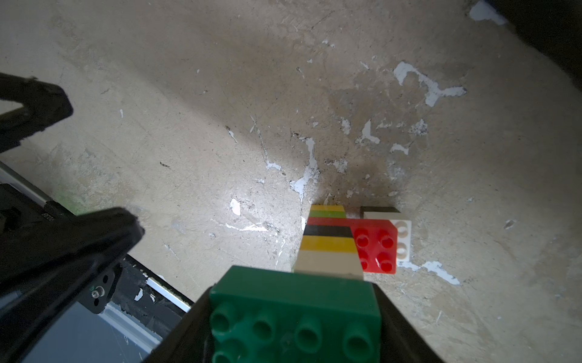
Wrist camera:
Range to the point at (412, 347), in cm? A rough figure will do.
6

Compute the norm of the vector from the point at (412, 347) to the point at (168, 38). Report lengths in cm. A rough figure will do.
29

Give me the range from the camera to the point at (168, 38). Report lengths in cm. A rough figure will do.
21

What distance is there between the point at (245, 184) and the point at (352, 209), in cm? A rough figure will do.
11

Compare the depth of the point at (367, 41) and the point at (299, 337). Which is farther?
point at (367, 41)

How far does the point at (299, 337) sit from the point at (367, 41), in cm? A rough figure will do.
21

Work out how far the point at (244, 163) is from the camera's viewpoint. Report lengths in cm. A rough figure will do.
21

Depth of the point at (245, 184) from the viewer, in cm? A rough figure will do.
22

